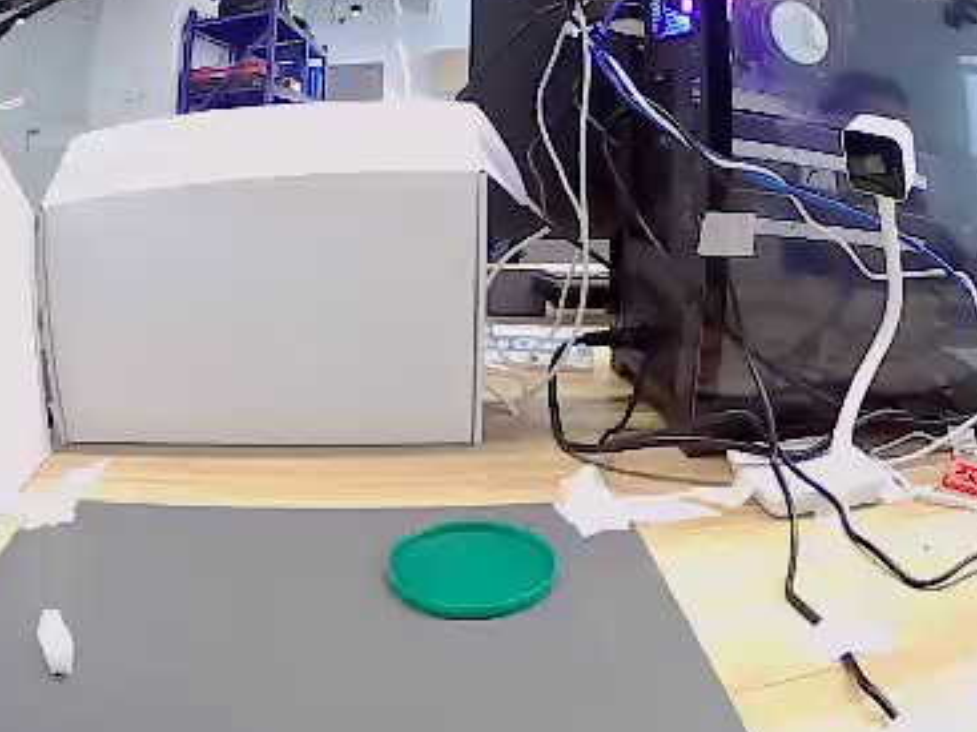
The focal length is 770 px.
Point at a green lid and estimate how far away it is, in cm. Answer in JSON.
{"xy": [467, 565], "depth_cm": 38.5}
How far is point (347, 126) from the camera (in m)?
0.501
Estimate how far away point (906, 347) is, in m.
0.526
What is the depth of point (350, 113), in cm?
51.4
